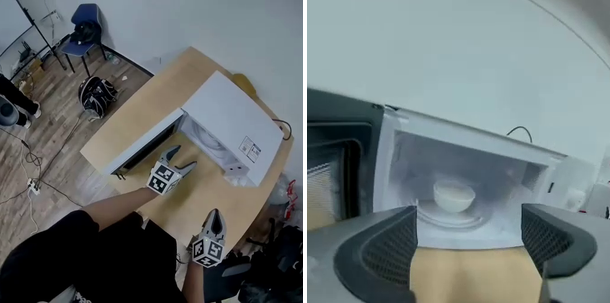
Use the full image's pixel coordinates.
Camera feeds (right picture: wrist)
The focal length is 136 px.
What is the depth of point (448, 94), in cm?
67.8
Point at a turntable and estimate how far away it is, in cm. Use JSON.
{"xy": [449, 219], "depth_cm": 24.6}
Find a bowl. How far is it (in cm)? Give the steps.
Pixel: (453, 196)
Endpoints: (434, 196), (475, 196)
Size in the image = 475 - 434 = 41 px
Real size ≈ 8.4 cm
Distance = focal length * real size / size in the image = 136 * 8.4 / 41 = 27.9 cm
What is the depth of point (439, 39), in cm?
62.0
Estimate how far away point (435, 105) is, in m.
0.670
